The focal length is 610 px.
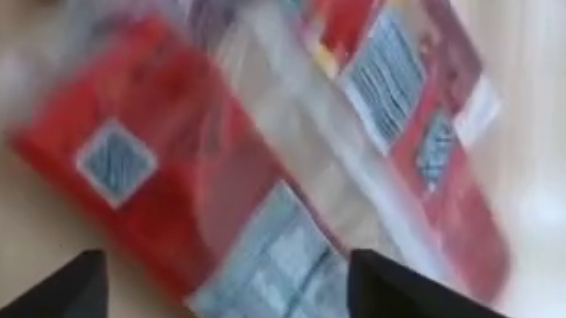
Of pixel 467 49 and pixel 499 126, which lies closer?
pixel 467 49

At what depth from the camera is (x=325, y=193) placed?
15.0 cm

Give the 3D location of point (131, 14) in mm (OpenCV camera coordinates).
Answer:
(-30, -29, 117)

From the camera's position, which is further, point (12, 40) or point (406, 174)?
point (406, 174)

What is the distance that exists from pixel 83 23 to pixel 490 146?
0.703 ft

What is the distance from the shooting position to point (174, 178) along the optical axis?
11.9cm

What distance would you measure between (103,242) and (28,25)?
5.1 centimetres

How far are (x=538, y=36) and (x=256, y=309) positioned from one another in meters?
0.267

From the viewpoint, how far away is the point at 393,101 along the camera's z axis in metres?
0.174

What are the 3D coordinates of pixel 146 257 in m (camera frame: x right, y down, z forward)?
(-0.027, 0.020, 0.118)

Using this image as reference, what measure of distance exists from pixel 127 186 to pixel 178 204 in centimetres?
1.1

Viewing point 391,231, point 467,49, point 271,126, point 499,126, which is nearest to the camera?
point 271,126

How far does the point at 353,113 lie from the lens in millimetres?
161

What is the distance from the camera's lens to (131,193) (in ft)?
0.375

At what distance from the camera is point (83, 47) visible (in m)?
0.112

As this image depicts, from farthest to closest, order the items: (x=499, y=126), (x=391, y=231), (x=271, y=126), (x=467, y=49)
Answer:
(x=499, y=126) → (x=467, y=49) → (x=391, y=231) → (x=271, y=126)

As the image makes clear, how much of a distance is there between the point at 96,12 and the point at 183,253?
0.051m

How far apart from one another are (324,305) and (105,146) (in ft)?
0.226

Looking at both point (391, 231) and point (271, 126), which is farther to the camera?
point (391, 231)

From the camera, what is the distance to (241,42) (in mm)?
133

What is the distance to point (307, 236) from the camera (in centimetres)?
14.5

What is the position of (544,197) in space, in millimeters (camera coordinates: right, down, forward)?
(126, 19, 322)

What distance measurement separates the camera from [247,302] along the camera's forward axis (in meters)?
0.132
